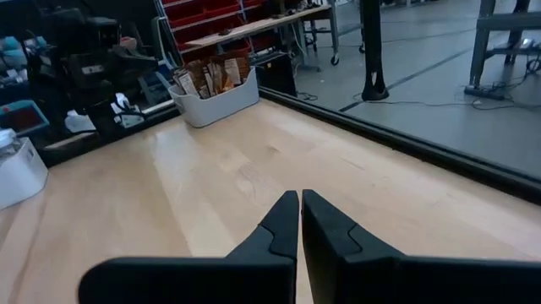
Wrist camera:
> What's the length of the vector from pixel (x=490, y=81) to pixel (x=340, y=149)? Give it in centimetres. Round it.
263 cm
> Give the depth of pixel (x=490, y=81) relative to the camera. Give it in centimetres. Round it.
229 cm
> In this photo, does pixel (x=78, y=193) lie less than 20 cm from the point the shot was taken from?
no
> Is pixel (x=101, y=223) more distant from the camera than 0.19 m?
yes
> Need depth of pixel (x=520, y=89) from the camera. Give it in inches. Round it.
83 in
